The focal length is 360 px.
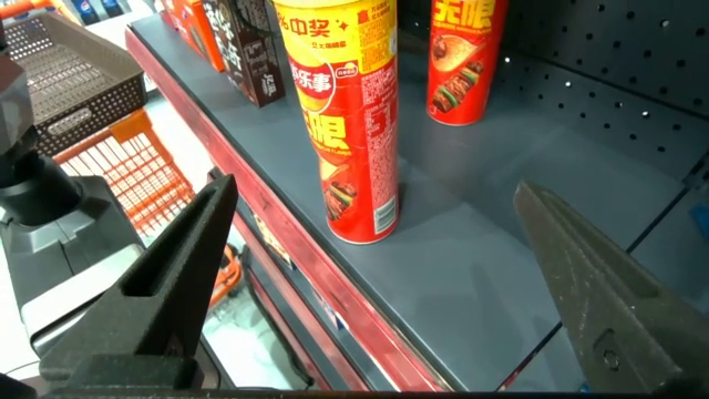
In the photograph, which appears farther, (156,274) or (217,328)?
(217,328)

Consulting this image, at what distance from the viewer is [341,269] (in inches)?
12.52

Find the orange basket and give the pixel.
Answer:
(122,166)

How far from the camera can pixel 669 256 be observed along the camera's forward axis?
0.289 m

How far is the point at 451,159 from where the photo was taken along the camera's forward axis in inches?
15.01

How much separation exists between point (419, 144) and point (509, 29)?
0.160 meters

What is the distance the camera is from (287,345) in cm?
110.9

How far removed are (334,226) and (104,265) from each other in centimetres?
33.7

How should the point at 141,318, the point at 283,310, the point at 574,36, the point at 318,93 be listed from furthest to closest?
the point at 283,310 → the point at 574,36 → the point at 318,93 → the point at 141,318

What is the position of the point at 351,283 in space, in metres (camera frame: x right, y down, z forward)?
(-0.004, 0.069, 0.301)

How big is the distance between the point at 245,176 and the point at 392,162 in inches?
8.53

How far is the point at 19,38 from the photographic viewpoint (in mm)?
893

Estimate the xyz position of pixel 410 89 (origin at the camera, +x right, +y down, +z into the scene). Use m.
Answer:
(0.071, -0.145, 0.474)

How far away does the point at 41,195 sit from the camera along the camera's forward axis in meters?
0.479

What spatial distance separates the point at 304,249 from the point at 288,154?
128mm

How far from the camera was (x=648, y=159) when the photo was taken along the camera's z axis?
1.140 ft

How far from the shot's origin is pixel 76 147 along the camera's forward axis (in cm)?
68.0

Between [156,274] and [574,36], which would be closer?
[156,274]
